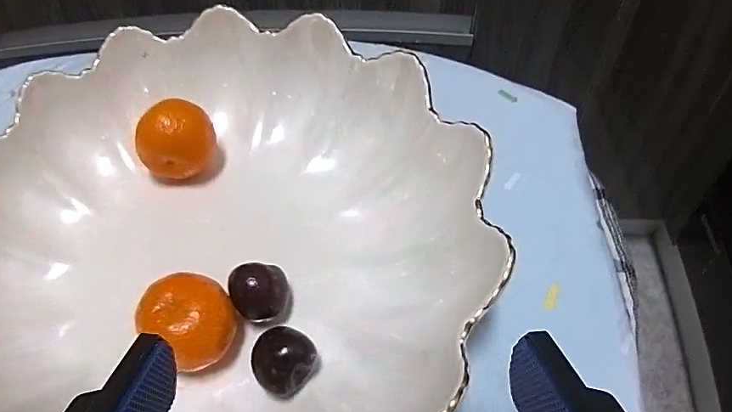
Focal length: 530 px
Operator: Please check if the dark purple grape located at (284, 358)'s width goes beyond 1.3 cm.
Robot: yep
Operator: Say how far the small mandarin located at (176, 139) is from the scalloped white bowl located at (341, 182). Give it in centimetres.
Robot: 9.6 cm
